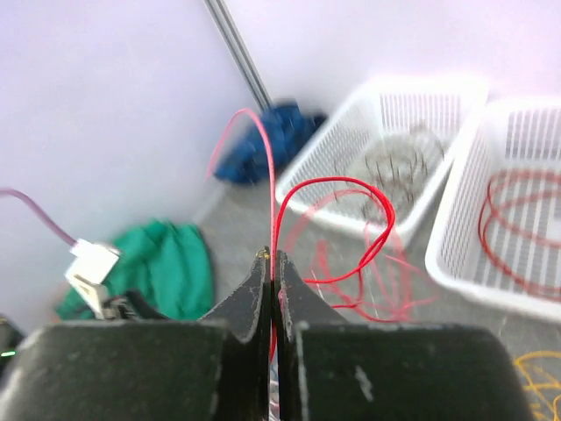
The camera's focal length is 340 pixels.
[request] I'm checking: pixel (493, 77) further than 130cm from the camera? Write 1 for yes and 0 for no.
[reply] 0
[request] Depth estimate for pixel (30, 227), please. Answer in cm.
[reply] 64.7
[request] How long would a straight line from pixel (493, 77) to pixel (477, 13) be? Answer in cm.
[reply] 11.1
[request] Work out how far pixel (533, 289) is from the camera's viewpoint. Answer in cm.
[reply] 44.0
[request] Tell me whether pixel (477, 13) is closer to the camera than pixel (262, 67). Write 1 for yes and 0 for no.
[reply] 1
